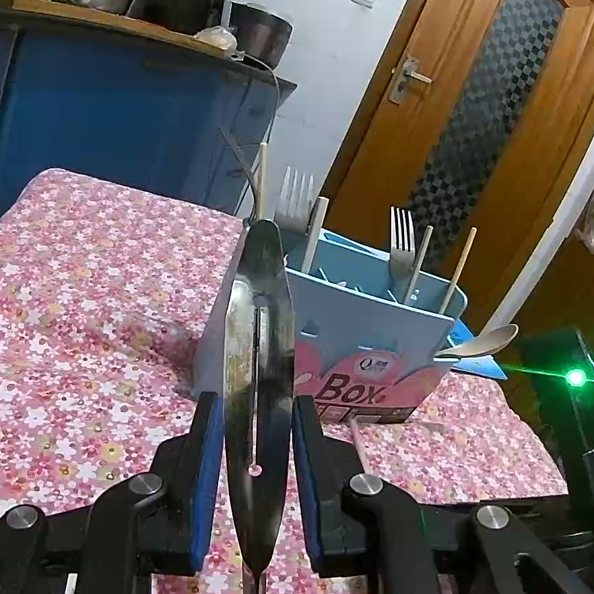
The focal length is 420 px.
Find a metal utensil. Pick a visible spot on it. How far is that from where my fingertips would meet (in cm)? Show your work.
Where the fingertips would meet: at (261, 410), depth ≈ 13.1 cm
Metal utensil: at (258, 340), depth ≈ 11.8 cm
Forward = object depth - fingertip depth = 11.8 - 13.1 = -1.3 cm
Right of the fingertips ≈ -0.1 cm
Down from the fingertips ≈ -2.4 cm
Total distance = sqrt(forward^2 + right^2 + down^2) = sqrt((-1.3)^2 + (-0.1)^2 + (-2.4)^2) = 2.7 cm
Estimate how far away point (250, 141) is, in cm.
142.3
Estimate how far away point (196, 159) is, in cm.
110.3
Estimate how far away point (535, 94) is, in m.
1.142
